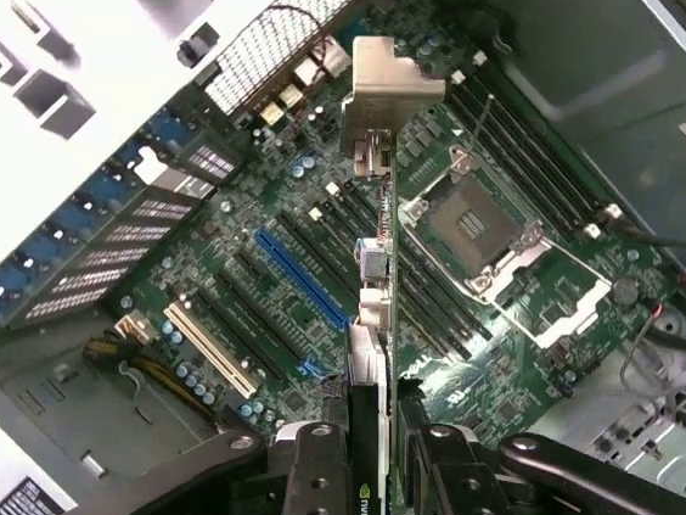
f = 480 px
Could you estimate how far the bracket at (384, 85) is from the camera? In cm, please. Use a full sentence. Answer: The range from the camera to the bracket at (384, 85) is 11.7 cm.
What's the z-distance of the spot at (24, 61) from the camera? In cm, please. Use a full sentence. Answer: Measured from the camera, the spot at (24, 61) is 34.5 cm away.
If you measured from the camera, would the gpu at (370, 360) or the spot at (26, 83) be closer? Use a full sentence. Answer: Of the spot at (26, 83) and the gpu at (370, 360), the one nearer the lens is the gpu at (370, 360).
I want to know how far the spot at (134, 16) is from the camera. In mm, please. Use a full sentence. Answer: The spot at (134, 16) has a depth from the camera of 349 mm.
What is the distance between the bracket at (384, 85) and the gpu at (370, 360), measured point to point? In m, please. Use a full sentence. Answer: The gpu at (370, 360) lies at a distance from the bracket at (384, 85) of about 0.080 m.
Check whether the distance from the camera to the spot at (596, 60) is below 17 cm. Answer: No.
